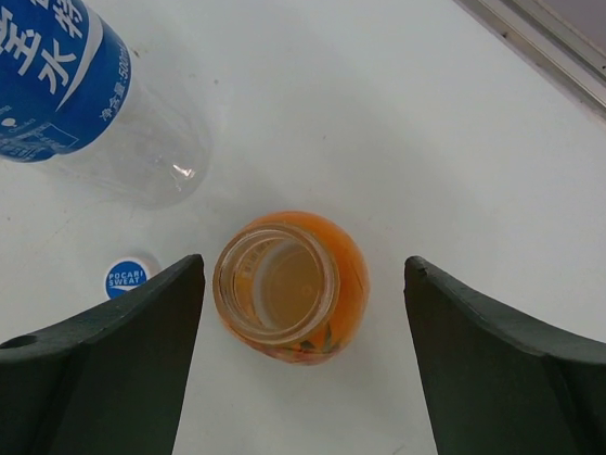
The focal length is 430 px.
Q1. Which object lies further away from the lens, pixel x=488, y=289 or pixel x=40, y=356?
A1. pixel x=488, y=289

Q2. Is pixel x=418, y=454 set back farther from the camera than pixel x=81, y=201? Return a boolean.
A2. false

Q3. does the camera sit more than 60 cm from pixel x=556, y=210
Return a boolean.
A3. false

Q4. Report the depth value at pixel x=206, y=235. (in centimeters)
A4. about 25.2 cm

